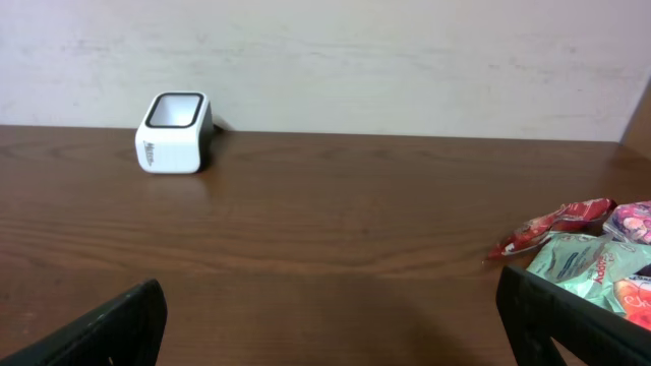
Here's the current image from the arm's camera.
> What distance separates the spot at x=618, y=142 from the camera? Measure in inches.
roughly 23.8 in
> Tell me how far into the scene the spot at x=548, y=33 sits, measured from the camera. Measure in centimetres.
roughly 51.2 cm
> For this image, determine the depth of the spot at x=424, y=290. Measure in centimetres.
roughly 30.7 cm
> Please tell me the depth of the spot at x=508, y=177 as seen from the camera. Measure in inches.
roughly 19.3 in
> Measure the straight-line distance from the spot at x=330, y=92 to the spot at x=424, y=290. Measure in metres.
roughly 0.377 m
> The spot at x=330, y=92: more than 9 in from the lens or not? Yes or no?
yes
